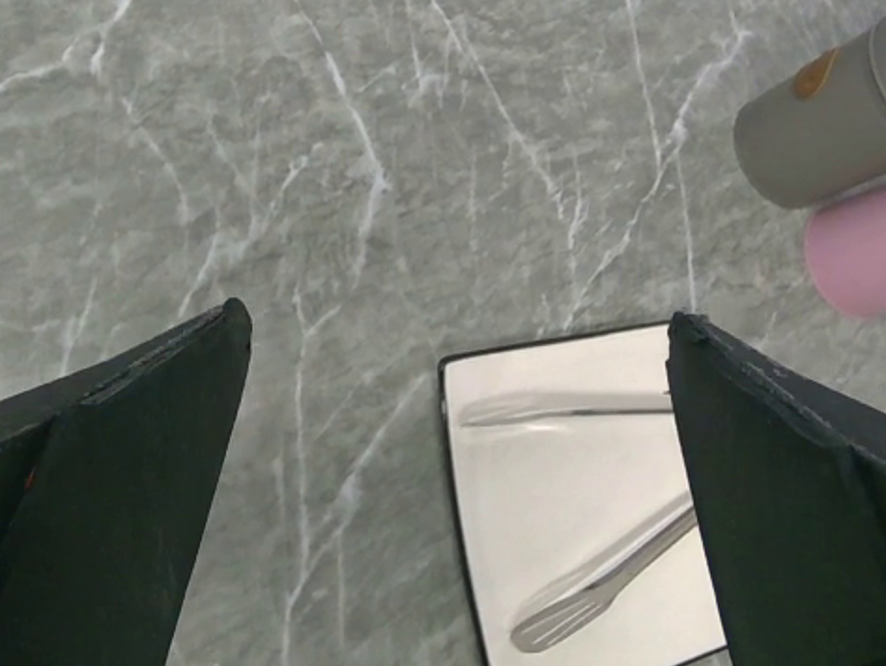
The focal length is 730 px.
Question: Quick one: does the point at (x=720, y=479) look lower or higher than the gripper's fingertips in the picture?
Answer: Lower.

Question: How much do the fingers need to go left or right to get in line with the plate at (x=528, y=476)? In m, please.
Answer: 0.031 m to the right.

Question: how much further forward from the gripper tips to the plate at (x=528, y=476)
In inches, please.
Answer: About 3.7 in.

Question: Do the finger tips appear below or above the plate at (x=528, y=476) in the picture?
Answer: Above.

